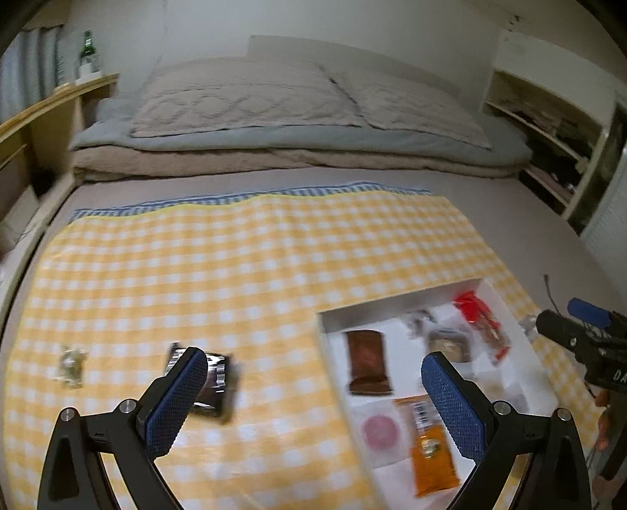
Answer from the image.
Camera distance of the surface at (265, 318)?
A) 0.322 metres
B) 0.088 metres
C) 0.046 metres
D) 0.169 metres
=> A
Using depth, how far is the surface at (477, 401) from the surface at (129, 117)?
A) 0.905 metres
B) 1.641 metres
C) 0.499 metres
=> A
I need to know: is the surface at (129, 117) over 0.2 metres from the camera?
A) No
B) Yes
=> B
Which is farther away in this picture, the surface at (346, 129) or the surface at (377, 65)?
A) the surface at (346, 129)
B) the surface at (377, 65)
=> B
